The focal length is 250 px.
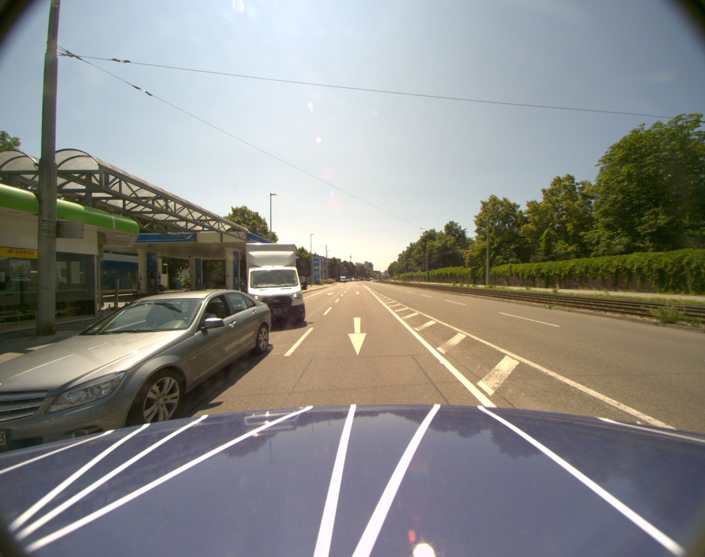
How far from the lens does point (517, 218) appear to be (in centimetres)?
4110

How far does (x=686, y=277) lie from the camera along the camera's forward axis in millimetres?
15887

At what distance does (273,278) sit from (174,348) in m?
8.30

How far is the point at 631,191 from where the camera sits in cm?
2058

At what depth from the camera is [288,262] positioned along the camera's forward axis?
35.3 ft

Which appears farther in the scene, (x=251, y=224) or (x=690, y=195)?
(x=251, y=224)

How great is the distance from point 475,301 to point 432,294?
7147mm

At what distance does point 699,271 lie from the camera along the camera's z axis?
15.3m

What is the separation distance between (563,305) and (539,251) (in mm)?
27366

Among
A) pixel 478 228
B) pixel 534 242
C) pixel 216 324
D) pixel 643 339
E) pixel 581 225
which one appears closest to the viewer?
pixel 216 324

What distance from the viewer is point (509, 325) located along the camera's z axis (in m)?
8.24

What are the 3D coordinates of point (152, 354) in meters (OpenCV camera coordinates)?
(-2.29, 0.83, 2.81)

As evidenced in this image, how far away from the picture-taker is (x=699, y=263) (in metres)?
15.2

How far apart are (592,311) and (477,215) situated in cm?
3764

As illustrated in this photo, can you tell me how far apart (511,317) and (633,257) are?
18224 millimetres

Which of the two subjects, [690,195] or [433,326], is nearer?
[433,326]

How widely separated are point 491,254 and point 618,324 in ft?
110

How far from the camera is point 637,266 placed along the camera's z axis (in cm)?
1852

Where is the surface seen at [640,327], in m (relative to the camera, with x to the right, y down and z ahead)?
(9.12, 1.46, 7.87)

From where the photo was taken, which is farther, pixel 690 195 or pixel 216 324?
pixel 690 195

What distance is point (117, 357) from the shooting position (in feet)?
9.18

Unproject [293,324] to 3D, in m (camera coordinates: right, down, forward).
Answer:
(-2.35, 1.67, 9.53)

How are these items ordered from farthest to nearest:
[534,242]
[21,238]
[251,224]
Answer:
1. [251,224]
2. [534,242]
3. [21,238]
